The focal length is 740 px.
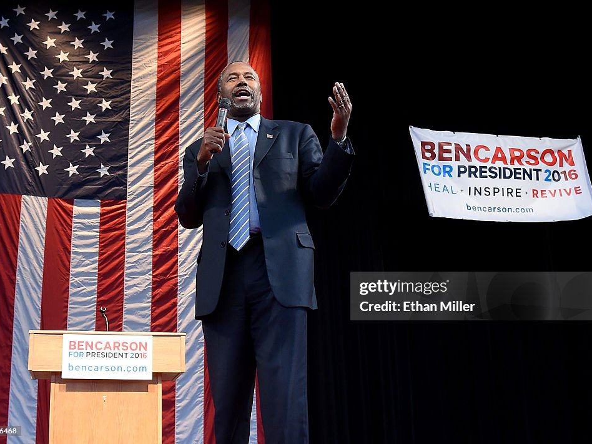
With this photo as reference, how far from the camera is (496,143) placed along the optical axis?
518 centimetres

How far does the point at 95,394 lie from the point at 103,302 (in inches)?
89.6

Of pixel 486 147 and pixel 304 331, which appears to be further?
pixel 486 147

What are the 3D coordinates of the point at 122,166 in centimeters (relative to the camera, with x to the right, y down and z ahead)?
(-110, -35, 468)

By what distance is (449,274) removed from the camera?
17.0 ft

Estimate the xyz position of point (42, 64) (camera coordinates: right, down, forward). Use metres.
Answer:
(-1.66, -1.03, 4.81)

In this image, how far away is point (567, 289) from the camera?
17.6 feet

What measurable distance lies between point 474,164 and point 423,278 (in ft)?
2.82

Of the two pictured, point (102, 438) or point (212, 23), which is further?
point (212, 23)

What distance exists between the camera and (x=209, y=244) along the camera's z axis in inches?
80.1

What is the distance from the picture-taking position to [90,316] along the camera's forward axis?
4.39 metres

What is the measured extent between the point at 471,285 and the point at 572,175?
1047mm

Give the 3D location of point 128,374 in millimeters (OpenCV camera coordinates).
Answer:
(-505, 461, 2221)

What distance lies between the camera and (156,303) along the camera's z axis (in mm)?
4464

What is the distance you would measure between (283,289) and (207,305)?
0.21 metres

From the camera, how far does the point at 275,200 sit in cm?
205

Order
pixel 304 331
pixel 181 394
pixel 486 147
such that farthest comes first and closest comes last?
pixel 486 147, pixel 181 394, pixel 304 331

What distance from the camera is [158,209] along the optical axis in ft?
15.1

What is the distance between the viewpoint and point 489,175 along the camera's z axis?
16.6ft

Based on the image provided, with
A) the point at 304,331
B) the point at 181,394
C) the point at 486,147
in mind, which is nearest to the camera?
the point at 304,331

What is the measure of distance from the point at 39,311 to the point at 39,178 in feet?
2.75

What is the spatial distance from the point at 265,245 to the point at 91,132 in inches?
123

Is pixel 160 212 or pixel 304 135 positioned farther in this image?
pixel 160 212
